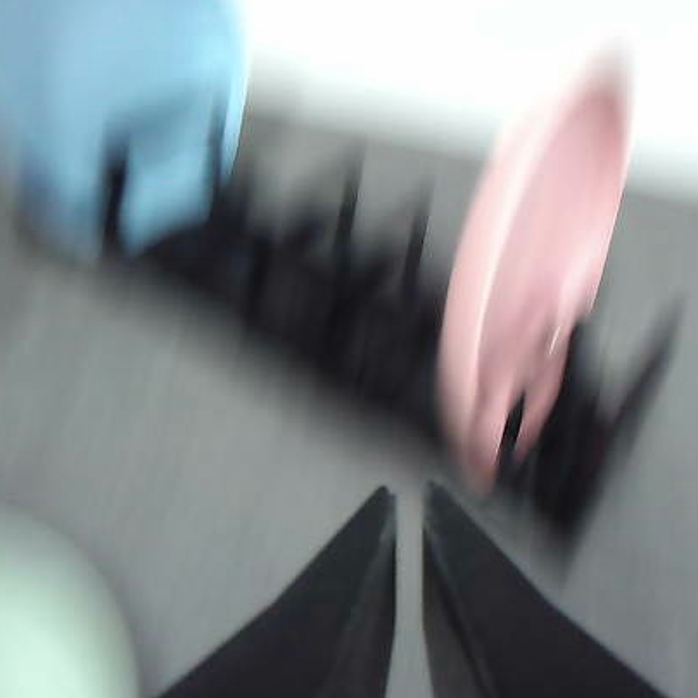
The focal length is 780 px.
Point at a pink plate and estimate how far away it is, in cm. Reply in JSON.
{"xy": [536, 235], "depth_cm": 44.1}
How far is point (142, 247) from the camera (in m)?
0.50
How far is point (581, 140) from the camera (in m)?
0.42
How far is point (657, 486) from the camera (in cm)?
45.2
